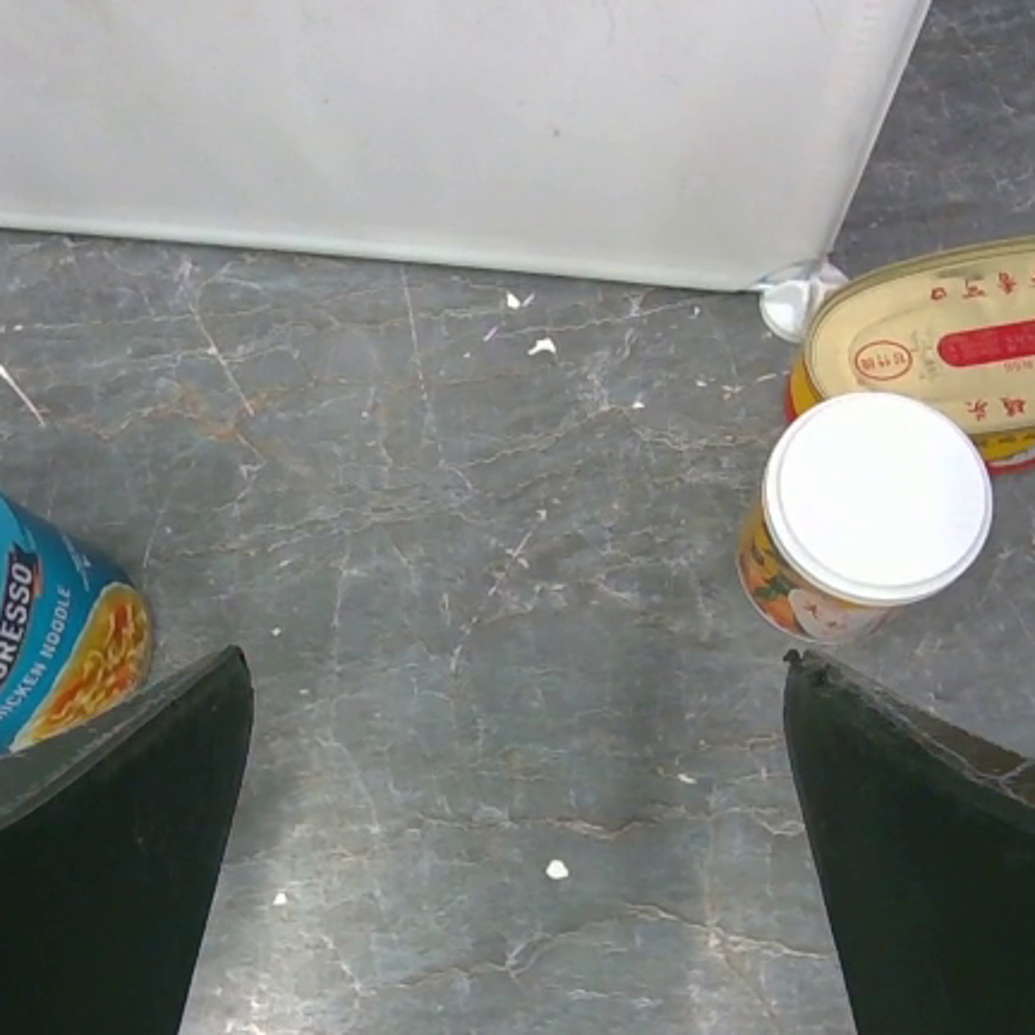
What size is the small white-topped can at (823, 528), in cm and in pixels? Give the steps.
Actual span ≈ 8.6 cm
Edges: (740, 576), (974, 444)
Span in the image = √((974 - 740)² + (576 - 444)²) = 269 px
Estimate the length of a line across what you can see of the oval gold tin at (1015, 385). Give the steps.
Actual span ≈ 8.0 cm
Edges: (992, 243), (1028, 463)
Span in the image = √((1028 - 992)² + (463 - 243)²) = 223 px
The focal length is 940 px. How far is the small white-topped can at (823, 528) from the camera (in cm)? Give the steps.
Depth = focal length · actual span / span in the image = 940 · 8.6 / 269 = 30.1 cm
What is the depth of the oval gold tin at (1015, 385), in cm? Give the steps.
Depth = focal length · actual span / span in the image = 940 · 8.0 / 223 = 33.7 cm
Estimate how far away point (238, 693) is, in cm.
14.4
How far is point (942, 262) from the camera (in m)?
0.332
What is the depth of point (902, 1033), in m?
0.105
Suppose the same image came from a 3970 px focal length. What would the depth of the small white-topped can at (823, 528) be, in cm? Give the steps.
Depth = focal length · actual span / span in the image = 3970 · 8.6 / 269 = 126.9 cm
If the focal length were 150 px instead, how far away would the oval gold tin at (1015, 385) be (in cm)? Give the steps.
Depth = focal length · actual span / span in the image = 150 · 8.0 / 223 = 5.4 cm
